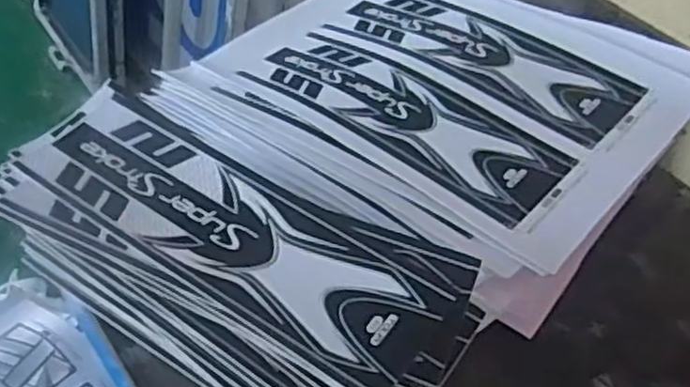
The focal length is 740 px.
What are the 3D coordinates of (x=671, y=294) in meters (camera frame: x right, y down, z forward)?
(0.231, 0.072, 0.539)

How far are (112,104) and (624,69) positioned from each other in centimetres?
40.7

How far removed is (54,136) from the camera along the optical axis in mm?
479

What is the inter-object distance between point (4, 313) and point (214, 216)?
40.0 centimetres

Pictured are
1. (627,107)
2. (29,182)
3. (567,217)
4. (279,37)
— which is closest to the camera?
(29,182)

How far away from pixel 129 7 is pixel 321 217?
1.85 meters

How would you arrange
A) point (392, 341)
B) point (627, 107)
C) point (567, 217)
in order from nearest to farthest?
point (392, 341) < point (567, 217) < point (627, 107)

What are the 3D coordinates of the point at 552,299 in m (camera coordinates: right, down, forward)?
(0.140, 0.072, 0.507)

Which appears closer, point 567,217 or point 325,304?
point 325,304

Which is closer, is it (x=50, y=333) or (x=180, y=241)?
(x=180, y=241)

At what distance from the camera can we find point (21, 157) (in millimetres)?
453

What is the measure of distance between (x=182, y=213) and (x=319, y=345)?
4.70 inches

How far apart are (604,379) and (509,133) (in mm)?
188

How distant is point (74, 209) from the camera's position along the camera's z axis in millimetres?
421

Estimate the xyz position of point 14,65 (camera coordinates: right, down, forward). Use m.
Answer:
(-1.086, -0.422, 2.387)

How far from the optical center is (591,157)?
0.55 meters

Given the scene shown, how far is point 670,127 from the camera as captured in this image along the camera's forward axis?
1.895ft

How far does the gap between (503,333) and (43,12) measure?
7.735 ft

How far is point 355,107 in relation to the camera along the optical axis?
581 mm

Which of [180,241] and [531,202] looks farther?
[531,202]

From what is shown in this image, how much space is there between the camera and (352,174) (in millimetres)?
532

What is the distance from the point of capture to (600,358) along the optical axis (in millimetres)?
503

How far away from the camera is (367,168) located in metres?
0.54
